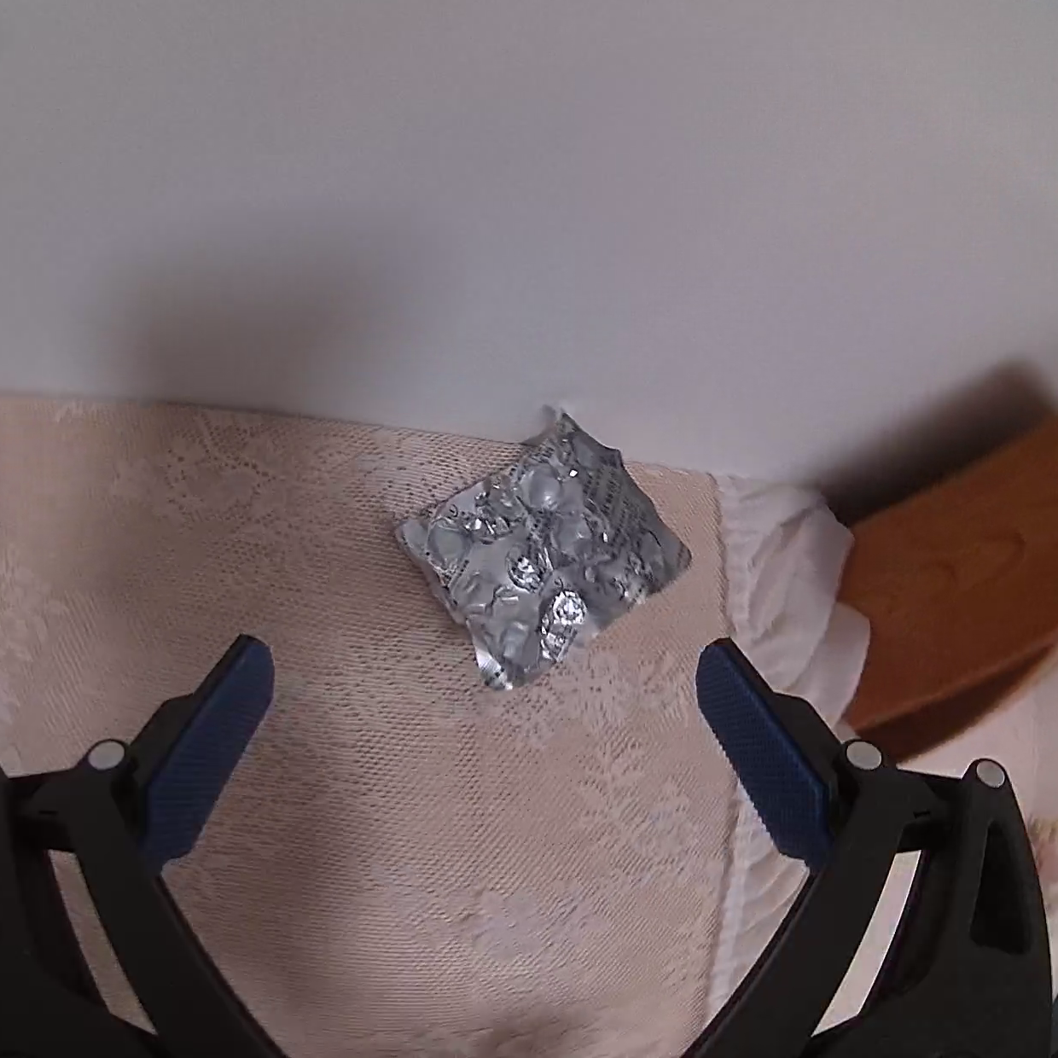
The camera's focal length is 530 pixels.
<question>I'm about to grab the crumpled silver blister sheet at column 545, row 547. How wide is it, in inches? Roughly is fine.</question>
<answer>3 in</answer>
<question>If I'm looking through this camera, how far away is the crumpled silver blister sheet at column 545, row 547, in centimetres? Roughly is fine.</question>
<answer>19 cm</answer>
